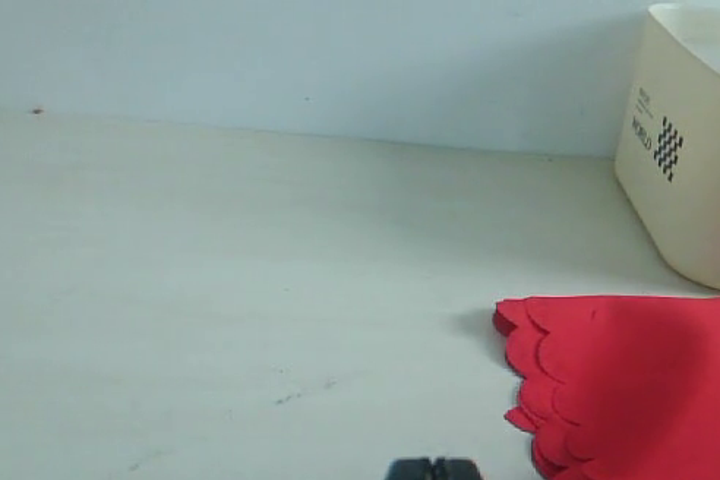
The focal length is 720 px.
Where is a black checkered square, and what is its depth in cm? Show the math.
Pixel: (669, 147)
Endpoints: (661, 170), (674, 125)
Apparent size = √((674 - 661)² + (170 - 125)²) = 47 px
Actual size ≈ 3.3 cm
Distance = focal length · actual size / apparent size = 720 · 3.3 / 47 = 50.6 cm
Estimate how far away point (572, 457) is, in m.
0.36
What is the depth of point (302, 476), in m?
0.34
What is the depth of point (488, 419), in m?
0.38
